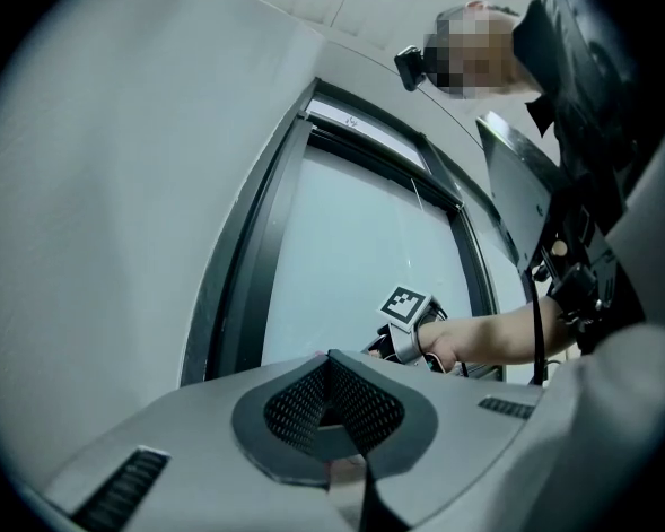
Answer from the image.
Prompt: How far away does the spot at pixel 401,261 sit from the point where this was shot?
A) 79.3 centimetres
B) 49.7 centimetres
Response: B

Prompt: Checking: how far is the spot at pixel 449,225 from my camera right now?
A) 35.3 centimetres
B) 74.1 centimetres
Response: B

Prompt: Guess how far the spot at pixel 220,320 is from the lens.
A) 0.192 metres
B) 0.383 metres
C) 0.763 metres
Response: A

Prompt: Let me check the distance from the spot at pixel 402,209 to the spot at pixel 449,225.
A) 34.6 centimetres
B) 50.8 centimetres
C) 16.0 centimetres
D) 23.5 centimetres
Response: A

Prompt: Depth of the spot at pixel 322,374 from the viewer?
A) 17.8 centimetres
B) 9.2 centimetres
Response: B

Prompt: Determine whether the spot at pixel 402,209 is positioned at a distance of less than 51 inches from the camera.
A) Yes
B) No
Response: A

